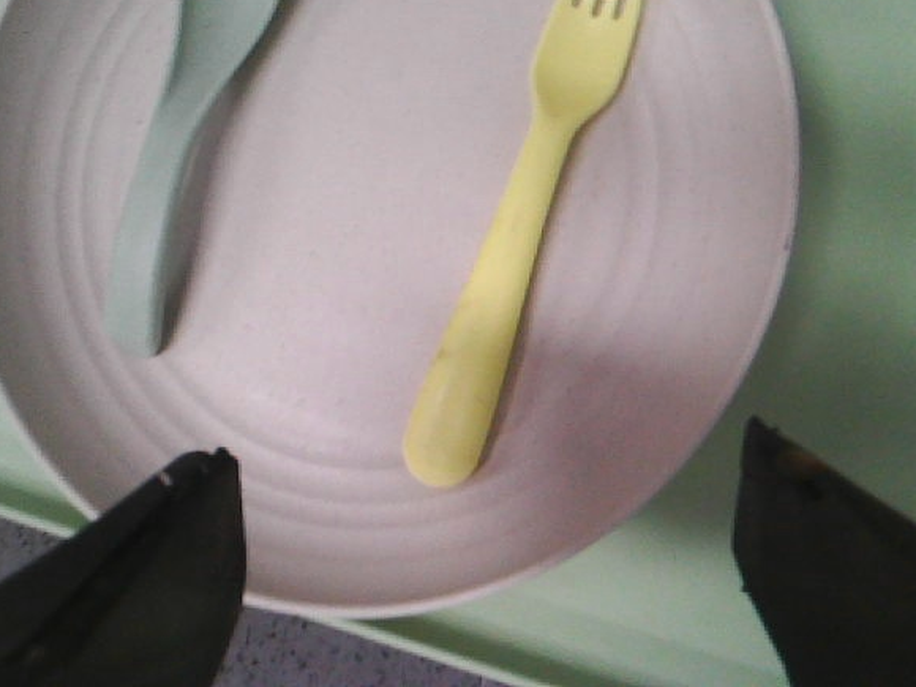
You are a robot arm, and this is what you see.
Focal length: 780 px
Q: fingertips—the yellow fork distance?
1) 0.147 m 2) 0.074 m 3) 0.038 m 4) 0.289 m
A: 1) 0.147 m
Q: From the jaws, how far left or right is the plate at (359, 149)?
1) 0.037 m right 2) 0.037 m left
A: 2) 0.037 m left
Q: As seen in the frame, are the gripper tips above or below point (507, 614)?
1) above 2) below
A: 1) above
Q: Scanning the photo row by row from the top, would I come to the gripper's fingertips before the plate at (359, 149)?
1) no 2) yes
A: 1) no
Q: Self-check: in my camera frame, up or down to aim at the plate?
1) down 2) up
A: 2) up
